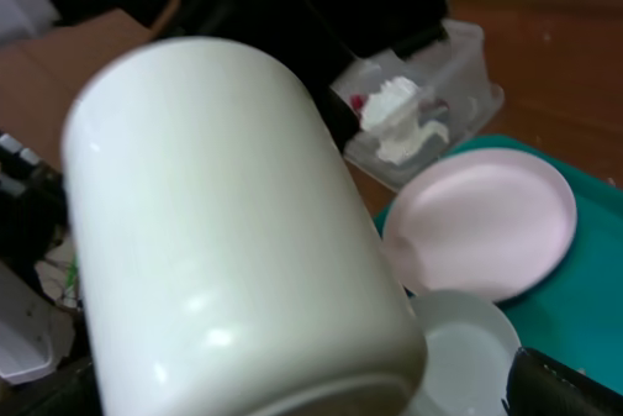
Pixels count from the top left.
remaining fingertip advance to the white bowl at pixel (455, 412)?
16 cm
Relative to where the hand is now, is the white bowl at pixel (455, 412) left or right?
right
Robot, how far up or down in your own frame do you need to shift to line up with the white bowl at pixel (455, 412)?
down by 20 cm
